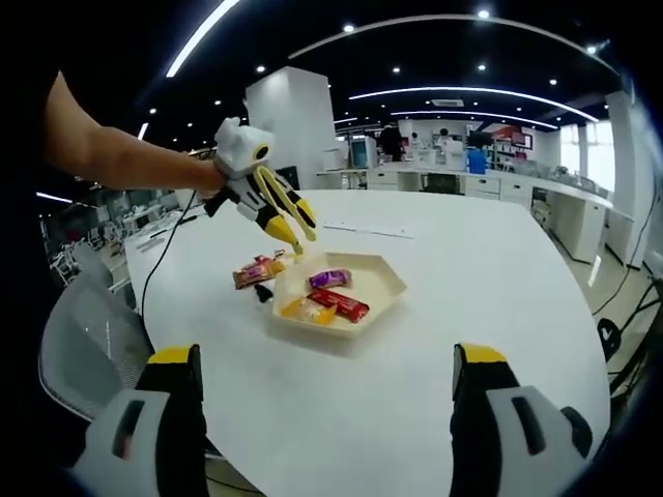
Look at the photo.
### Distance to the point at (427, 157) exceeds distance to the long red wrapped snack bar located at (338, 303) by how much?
176.1 centimeters

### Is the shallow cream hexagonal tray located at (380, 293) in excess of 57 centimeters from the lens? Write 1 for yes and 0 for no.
0

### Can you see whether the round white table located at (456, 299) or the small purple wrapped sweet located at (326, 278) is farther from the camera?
The small purple wrapped sweet

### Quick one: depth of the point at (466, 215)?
64.6 centimeters

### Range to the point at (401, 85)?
373.6 centimeters

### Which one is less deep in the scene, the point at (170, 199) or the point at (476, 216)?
The point at (476, 216)

